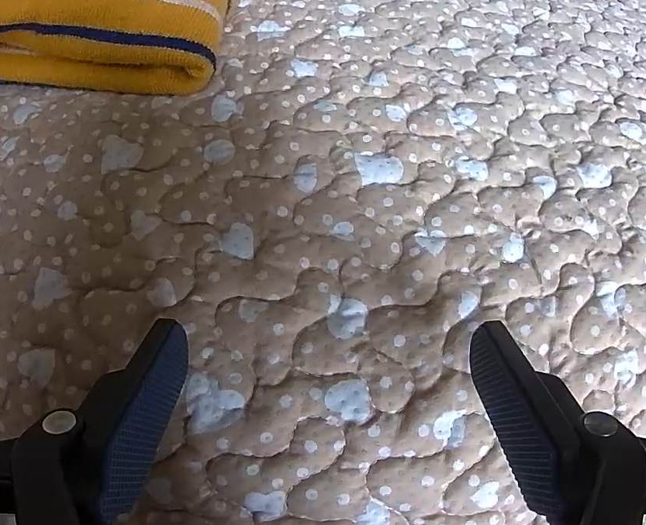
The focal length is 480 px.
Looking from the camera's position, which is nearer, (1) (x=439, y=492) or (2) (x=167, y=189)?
(1) (x=439, y=492)

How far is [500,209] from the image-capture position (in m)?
0.175

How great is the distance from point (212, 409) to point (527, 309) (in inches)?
4.25

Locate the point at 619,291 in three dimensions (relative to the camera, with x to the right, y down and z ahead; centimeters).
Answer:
(11.3, 1.5, 15.9)

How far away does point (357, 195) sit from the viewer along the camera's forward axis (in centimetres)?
17.4

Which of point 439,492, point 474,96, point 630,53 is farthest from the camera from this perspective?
point 630,53

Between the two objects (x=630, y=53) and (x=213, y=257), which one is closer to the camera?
(x=213, y=257)

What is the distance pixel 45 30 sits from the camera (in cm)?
16.7

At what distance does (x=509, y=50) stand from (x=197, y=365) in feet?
0.736

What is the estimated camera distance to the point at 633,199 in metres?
0.182

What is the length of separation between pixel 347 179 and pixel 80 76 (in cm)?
13.1

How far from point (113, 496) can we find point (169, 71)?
0.168m

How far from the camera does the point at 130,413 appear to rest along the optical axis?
0.260 feet

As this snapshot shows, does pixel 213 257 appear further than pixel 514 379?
Yes

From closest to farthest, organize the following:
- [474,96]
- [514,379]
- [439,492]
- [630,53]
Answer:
[514,379]
[439,492]
[474,96]
[630,53]

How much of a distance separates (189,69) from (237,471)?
150 millimetres

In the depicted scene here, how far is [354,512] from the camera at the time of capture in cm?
12.9

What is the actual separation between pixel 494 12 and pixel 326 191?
0.628 feet

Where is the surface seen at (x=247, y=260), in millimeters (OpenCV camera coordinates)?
(-25, -1, 156)

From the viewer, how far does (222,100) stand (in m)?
0.191

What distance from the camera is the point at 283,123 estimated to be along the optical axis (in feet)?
0.614

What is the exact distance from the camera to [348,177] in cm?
17.7

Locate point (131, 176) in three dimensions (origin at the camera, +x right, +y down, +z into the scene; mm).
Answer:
(-71, -30, 166)
